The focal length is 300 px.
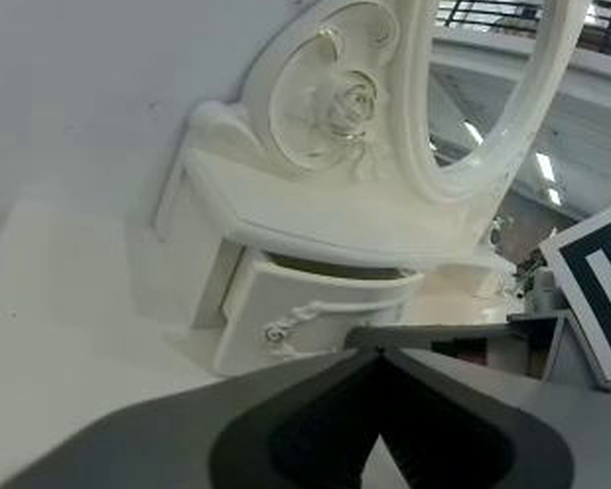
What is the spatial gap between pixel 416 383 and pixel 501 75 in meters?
3.498

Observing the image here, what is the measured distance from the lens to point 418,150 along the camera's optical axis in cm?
35.8

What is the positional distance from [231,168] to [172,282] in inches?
4.00

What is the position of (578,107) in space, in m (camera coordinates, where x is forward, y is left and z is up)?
(1.906, -2.586, 1.306)

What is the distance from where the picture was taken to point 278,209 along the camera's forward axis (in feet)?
0.661

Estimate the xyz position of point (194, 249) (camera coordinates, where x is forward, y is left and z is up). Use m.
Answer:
(0.204, 0.075, -0.004)

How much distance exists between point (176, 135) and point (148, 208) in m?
0.073

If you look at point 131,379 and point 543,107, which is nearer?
point 131,379

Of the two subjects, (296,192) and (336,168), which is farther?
(336,168)

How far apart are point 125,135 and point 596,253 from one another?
321 millimetres

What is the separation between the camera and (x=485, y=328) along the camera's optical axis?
0.124 m

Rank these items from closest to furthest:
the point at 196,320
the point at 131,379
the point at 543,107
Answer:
the point at 131,379, the point at 196,320, the point at 543,107

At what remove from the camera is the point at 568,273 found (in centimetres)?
9.0

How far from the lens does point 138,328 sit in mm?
184

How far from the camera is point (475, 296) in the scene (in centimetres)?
55.3

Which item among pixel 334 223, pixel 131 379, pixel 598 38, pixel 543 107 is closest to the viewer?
pixel 131 379

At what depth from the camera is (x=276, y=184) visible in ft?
0.894

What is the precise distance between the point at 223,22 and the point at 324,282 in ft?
0.751

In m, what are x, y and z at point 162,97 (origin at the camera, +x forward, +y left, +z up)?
(0.230, 0.125, 0.119)

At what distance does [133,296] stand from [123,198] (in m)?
0.104

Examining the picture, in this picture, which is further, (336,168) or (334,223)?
(336,168)

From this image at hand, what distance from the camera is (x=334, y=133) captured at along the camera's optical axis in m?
0.280

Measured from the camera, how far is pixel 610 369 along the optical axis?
70mm
